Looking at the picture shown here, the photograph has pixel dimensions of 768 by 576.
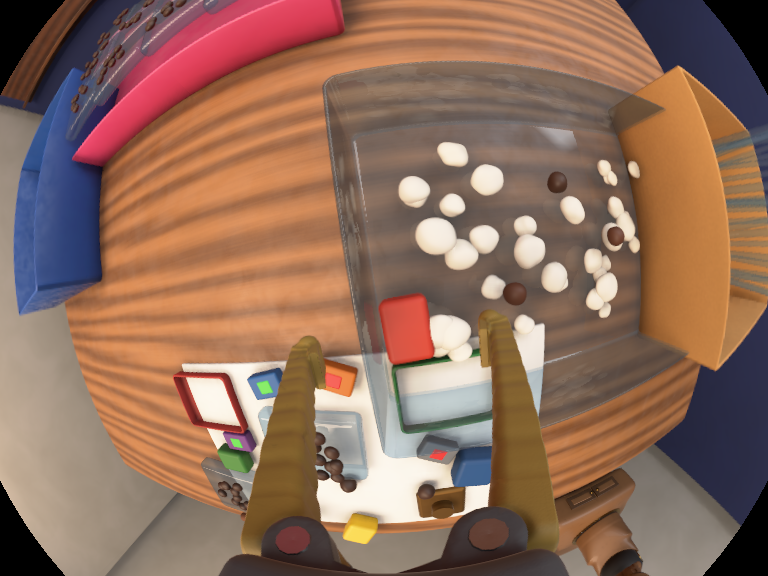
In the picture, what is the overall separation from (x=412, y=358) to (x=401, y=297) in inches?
2.77

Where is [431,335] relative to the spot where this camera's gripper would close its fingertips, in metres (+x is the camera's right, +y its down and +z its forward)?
(0.039, 0.002, 0.054)

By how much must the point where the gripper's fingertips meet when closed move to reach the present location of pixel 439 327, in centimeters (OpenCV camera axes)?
(4.7, -0.7, 5.3)

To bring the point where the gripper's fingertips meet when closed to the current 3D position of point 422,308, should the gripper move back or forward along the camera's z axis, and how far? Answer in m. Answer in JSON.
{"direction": "forward", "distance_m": 0.050}

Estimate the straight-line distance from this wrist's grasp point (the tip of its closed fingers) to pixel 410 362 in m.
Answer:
0.099

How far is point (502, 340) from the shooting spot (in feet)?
0.512

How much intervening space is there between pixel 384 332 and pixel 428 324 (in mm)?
50

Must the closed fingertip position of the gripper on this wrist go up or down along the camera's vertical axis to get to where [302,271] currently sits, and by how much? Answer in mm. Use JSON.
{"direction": "up", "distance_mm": 73}

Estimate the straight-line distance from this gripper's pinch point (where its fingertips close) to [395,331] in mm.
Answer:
54

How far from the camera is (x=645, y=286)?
0.920 ft

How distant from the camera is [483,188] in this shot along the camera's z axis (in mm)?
265

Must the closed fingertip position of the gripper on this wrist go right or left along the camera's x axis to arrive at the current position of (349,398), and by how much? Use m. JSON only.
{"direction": "left", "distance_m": 0.062}

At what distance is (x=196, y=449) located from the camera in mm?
393

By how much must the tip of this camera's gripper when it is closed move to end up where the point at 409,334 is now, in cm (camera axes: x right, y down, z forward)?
(1.4, 0.0, 5.3)

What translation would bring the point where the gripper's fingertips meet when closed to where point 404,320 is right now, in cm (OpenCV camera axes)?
(0.8, -1.6, 5.2)

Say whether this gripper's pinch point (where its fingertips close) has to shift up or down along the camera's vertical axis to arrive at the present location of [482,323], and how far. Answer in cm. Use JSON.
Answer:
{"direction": "up", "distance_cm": 2.3}

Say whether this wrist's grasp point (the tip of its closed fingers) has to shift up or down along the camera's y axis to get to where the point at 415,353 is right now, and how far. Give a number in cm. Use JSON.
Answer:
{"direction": "down", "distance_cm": 2.2}

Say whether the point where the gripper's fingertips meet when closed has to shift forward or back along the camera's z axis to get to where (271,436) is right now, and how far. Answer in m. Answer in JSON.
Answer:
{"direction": "back", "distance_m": 0.138}

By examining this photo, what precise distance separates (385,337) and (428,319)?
0.052 meters

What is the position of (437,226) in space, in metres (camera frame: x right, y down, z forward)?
(0.058, -0.066, 0.269)
